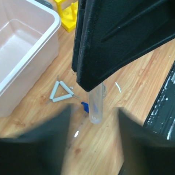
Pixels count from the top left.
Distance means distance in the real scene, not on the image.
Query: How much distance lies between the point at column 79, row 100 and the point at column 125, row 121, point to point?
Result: around 346 mm
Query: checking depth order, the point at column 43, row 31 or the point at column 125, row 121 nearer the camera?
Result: the point at column 125, row 121
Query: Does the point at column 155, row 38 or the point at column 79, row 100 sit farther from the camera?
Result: the point at column 79, row 100
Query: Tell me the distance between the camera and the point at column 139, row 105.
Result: around 441 mm
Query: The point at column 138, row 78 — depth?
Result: around 469 mm
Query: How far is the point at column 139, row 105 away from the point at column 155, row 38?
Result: around 369 mm
